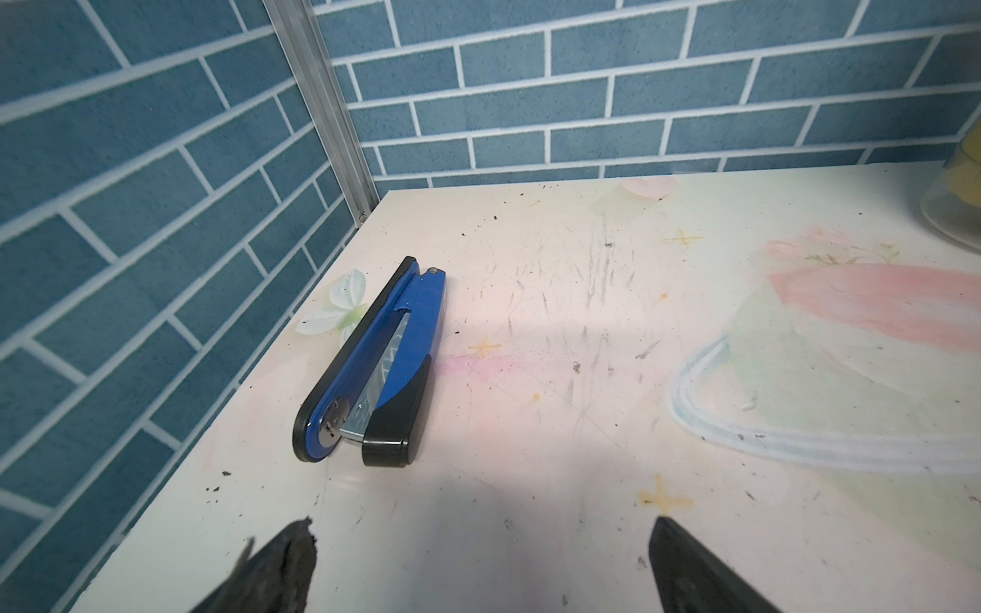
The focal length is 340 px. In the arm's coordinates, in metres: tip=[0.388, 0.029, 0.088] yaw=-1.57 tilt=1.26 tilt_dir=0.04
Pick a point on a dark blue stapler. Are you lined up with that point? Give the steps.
Dark blue stapler: pixel (382, 360)
Going straight down, the gripper lands at: (502, 588)
Gap right in the image ≈ -0.076 m
Gap up in the image ≈ 0.120 m
Image right, in the arm's axes = (cos(yaw), sin(yaw)) = (cos(-1.57), sin(-1.57)) = (0.001, -1.000)
Image up, in the arm's axes = (-sin(yaw), cos(yaw)) = (1.000, 0.001)
Move = gap right × image right + gap up × image up = -0.076 × (0.001, -1.000) + 0.120 × (1.000, 0.001) = (0.120, 0.076) m
Goal = tip + move = (0.388, 0.029) + (0.120, 0.076) = (0.508, 0.105) m
Length of the move = √(0.120² + 0.076²) = 0.142 m
Lined up (within 0.02 m)? 0.142 ≥ 0.02, so no
